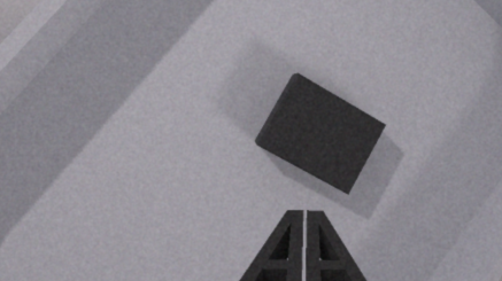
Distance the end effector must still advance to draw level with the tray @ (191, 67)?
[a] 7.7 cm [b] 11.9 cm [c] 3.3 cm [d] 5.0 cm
[b] 11.9 cm
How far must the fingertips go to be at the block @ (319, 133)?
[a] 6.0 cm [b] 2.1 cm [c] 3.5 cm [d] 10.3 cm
[d] 10.3 cm
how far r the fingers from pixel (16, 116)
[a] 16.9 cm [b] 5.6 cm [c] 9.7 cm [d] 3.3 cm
[a] 16.9 cm
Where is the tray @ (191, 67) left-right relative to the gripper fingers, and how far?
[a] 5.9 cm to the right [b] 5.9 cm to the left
[b] 5.9 cm to the left
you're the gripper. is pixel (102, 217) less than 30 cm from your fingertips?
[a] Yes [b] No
[a] Yes
